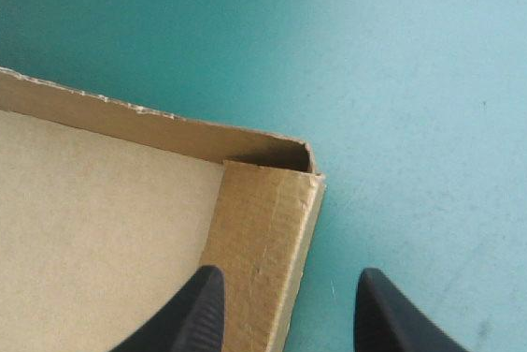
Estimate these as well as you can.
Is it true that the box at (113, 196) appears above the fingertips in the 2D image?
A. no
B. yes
B

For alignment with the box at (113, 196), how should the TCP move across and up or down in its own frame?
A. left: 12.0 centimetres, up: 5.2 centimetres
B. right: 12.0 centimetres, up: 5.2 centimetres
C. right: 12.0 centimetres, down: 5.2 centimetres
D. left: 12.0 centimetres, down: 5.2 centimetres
D

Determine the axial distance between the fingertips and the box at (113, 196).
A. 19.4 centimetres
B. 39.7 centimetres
A

